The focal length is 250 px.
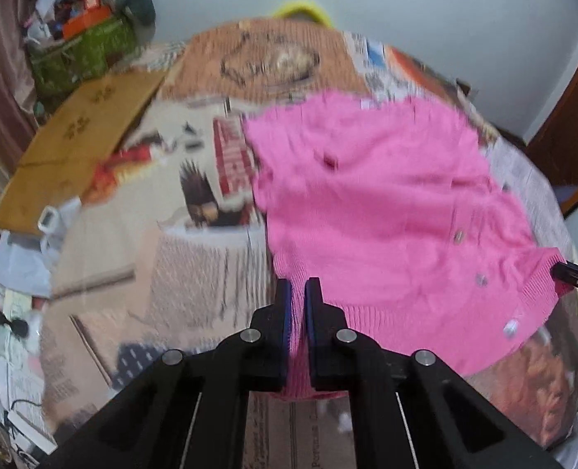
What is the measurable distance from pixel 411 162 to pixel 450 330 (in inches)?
7.50

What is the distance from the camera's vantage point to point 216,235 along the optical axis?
0.223 m

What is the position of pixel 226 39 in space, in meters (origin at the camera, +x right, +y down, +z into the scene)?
(-0.164, -0.484, 0.484)

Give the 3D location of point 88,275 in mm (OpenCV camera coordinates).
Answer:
(-200, 43, 192)

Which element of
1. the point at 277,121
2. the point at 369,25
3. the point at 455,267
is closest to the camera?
the point at 455,267

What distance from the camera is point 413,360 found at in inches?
2.52

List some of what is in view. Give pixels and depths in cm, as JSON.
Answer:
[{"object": "newspaper-print bedspread", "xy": [199, 270], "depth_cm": 20.6}, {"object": "pink cardigan", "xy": [384, 212], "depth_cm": 20.4}]

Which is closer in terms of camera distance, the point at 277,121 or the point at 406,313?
the point at 406,313

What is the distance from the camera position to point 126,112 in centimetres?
42.4

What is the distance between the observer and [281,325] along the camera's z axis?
0.087 metres

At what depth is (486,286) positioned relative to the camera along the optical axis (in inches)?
6.98

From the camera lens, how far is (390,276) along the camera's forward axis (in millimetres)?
186

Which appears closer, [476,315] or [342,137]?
[476,315]

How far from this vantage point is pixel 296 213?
20.8 centimetres

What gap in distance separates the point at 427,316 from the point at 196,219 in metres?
0.216

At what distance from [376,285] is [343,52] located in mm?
610

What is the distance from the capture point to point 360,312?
157 millimetres

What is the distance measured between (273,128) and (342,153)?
0.337 feet
